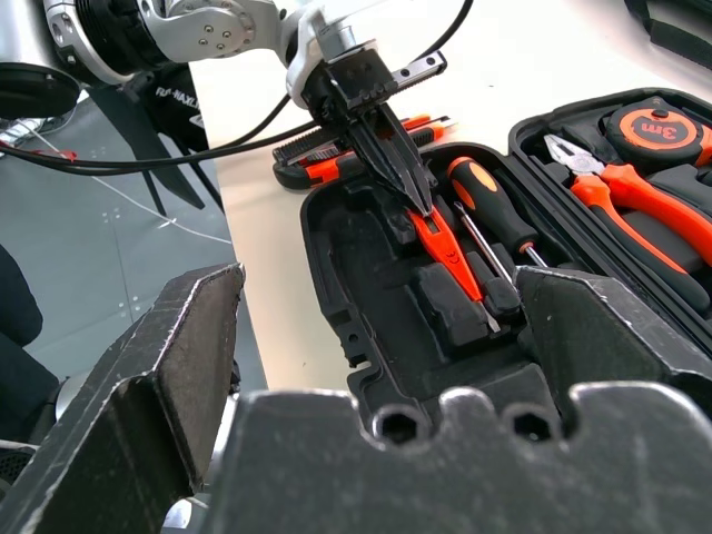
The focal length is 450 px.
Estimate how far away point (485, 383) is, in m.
0.203
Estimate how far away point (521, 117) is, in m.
0.363
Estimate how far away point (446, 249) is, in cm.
25.2
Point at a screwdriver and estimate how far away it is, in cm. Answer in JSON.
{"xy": [478, 189], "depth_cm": 27.4}
